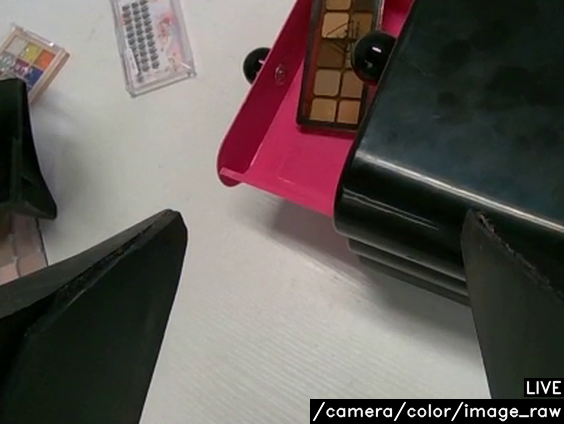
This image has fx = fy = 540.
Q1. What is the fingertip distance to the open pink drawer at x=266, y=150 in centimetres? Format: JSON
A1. {"answer_cm": 23.3}

